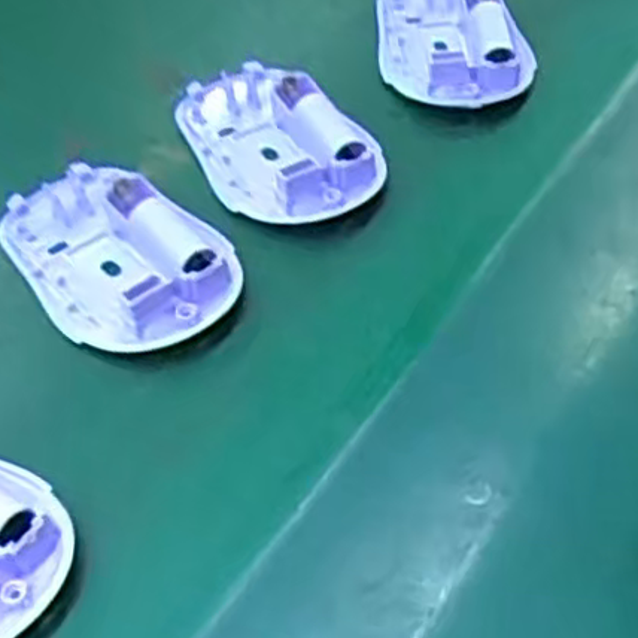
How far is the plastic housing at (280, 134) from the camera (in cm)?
34.8
